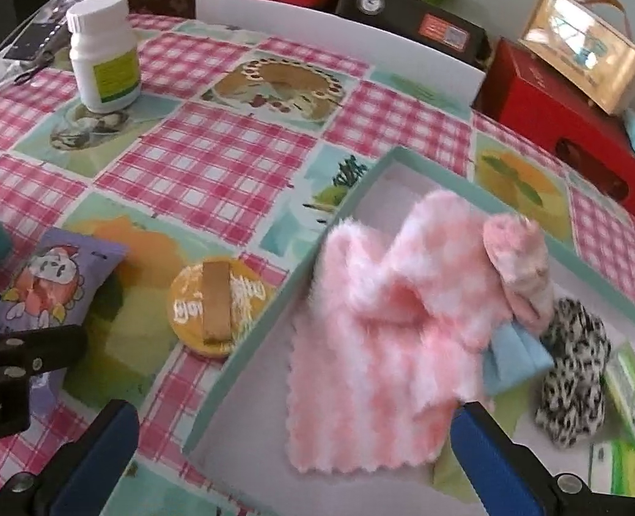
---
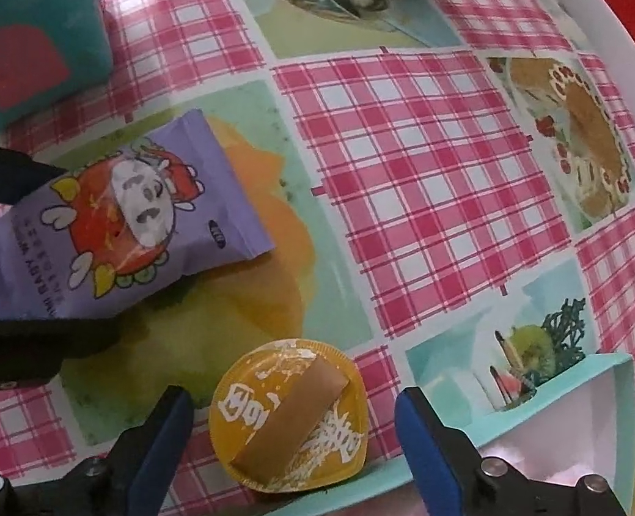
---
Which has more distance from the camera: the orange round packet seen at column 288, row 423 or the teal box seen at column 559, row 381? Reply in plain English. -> From the camera's viewpoint, the farther of the teal box seen at column 559, row 381 and the orange round packet seen at column 288, row 423 is the teal box.
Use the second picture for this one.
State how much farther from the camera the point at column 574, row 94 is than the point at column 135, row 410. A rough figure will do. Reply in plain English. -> The difference in camera distance, the point at column 574, row 94 minus the point at column 135, row 410, is 87 mm.
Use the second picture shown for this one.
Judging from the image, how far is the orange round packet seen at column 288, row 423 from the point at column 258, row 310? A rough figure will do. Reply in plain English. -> The orange round packet seen at column 288, row 423 and the point at column 258, row 310 sit about 41 mm from each other.
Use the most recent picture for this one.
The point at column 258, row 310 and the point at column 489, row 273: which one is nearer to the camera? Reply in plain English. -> Weighing the point at column 258, row 310 against the point at column 489, row 273 for camera distance, the nearer is the point at column 258, row 310.
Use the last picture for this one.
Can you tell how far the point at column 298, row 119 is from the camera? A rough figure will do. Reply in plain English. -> From the lens, the point at column 298, row 119 is about 145 mm away.
